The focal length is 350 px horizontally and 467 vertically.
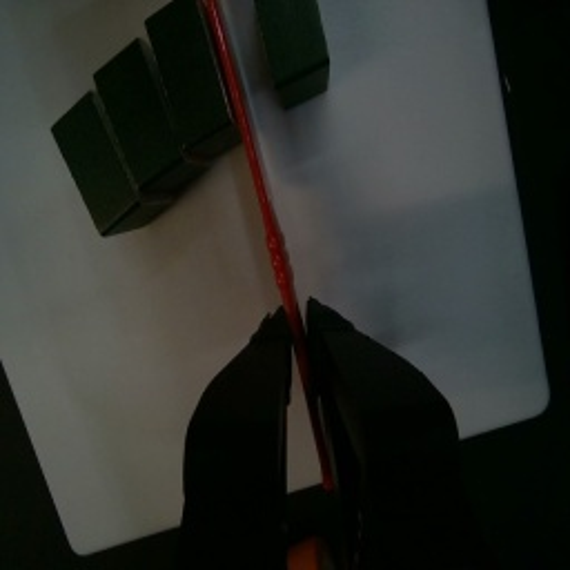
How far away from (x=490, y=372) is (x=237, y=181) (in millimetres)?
136

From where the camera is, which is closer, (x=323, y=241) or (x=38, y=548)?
(x=323, y=241)

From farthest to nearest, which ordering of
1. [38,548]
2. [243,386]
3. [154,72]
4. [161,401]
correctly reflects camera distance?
[38,548] > [161,401] > [154,72] > [243,386]

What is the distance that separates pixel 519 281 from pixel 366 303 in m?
0.068

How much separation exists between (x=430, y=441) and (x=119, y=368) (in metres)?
0.162

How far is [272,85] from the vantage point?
0.153 m

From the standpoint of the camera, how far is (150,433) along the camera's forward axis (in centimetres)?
18.6

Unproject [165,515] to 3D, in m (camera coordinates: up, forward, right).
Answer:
(-0.096, 0.192, -0.067)

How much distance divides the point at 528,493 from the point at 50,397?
0.253 metres

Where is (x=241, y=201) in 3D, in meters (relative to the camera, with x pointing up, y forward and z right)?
(0.029, 0.162, -0.021)

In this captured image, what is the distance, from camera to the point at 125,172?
125 mm

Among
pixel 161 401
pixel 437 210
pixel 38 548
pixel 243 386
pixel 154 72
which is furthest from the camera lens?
pixel 38 548

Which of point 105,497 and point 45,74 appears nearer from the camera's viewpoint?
point 45,74

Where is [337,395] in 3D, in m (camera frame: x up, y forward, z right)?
(-0.023, 0.097, 0.014)

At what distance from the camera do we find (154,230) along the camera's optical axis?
6.65 inches

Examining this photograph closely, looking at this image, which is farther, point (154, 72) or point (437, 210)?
point (437, 210)

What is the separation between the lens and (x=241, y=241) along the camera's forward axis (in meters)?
0.165

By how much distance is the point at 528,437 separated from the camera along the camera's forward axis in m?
0.167

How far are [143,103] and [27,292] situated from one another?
118 millimetres

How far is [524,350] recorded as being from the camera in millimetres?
159

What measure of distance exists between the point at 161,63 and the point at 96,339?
116mm

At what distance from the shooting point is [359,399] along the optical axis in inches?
3.16

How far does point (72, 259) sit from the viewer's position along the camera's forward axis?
0.576ft
